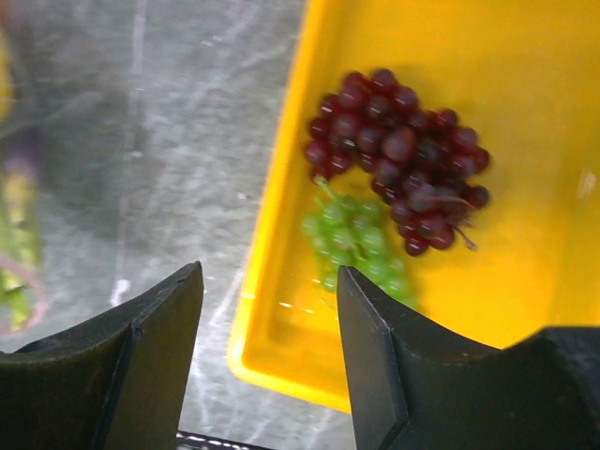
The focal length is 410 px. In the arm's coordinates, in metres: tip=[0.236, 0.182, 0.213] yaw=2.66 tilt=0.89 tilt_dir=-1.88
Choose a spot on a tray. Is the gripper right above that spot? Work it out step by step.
Tray: at (550, 70)
Where the gripper would land: (324, 247)
Gap right in the picture ≈ 0.175 m
Gap up in the picture ≈ 0.140 m
Picture right, in the arm's axes = (cos(yaw), sin(yaw)) = (cos(2.66), sin(2.66)) = (-0.886, 0.463)
Picture up, in the arm's axes = (-sin(yaw), cos(yaw)) = (-0.463, -0.886)
Move = gap right * picture right + gap up * picture up = 0.175 * (-0.886, 0.463) + 0.140 * (-0.463, -0.886) = (-0.220, -0.043) m
New position = tip + move = (0.236, 0.182) + (-0.220, -0.043) = (0.016, 0.139) m
Length of the move = sqrt((-0.220)^2 + (-0.043)^2) = 0.224 m
Lined up (within 0.02 m)? 0.224 >= 0.02, so no
